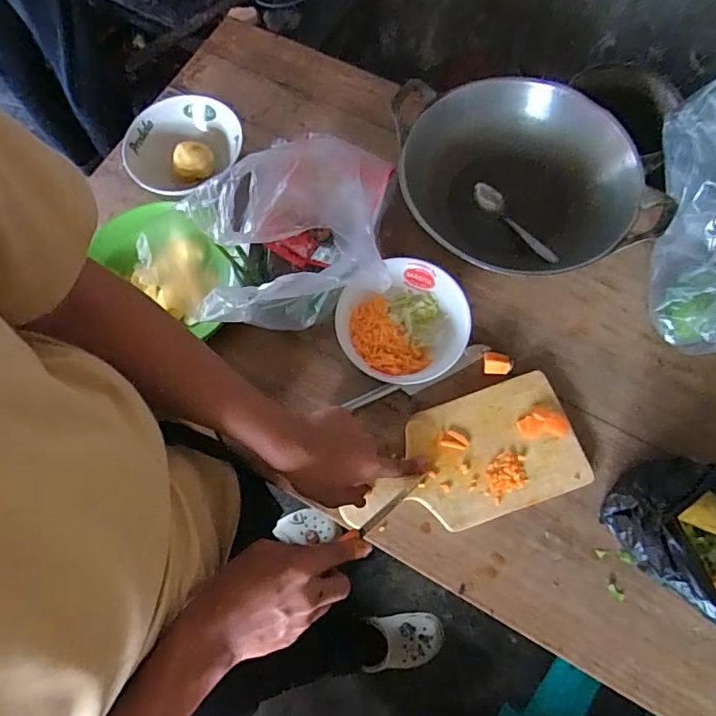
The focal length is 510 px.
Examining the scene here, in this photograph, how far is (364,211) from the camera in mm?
582

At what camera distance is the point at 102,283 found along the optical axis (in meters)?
0.40

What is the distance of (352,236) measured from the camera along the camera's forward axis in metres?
0.56

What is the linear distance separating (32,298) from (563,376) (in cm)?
56.6

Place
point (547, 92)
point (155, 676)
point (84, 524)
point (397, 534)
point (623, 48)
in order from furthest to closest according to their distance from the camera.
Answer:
point (623, 48), point (547, 92), point (397, 534), point (155, 676), point (84, 524)

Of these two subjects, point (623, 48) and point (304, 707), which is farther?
point (623, 48)

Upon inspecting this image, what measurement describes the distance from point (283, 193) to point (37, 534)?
0.38 metres

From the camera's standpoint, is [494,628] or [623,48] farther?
[623,48]

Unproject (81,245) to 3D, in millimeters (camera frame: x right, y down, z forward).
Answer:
(-181, -73, 335)

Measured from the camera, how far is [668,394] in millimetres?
620

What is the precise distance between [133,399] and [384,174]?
43.9 cm

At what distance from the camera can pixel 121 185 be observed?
746 millimetres

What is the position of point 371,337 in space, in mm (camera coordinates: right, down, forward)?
(17, -25, 609)

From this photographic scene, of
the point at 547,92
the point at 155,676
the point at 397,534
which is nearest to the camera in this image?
the point at 155,676

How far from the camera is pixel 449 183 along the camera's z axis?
0.72m

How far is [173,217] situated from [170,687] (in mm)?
526

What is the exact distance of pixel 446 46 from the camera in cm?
168.0

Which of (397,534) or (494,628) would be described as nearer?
(397,534)

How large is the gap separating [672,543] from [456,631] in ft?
2.83

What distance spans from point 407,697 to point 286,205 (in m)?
1.18

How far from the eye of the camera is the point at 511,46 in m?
1.55

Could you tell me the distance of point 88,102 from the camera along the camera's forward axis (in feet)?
4.35

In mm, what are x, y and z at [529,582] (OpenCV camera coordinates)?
(189, 247, 561)
